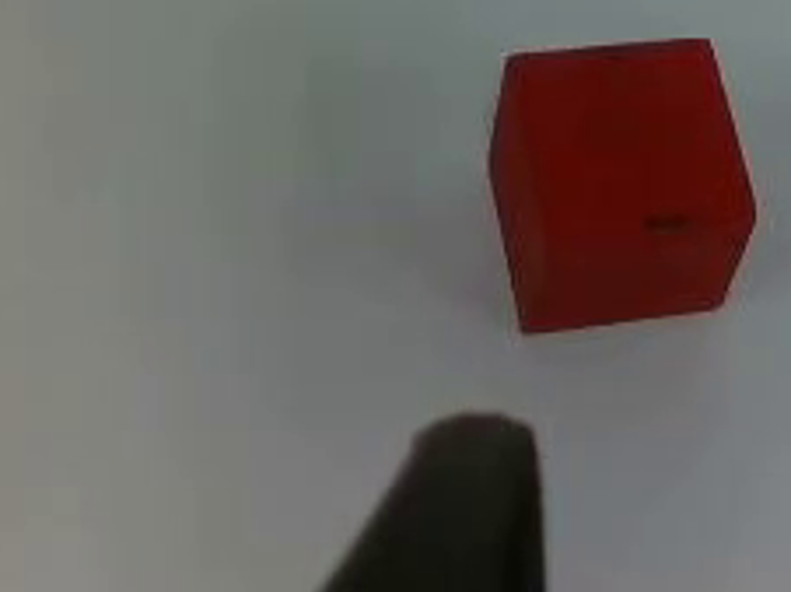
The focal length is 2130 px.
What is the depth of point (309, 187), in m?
0.522
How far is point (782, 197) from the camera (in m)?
0.541
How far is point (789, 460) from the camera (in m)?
0.497
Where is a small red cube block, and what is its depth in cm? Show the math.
Position in the image: (621, 180)
Endpoints: (602, 47), (640, 317)
Size in pixels = √((640 - 602)² + (317 - 47)²) = 273 px
True size ≈ 6.5 cm
Distance from the camera = focal length × true size / size in pixels = 2130 × 6.5 / 273 = 50.7 cm
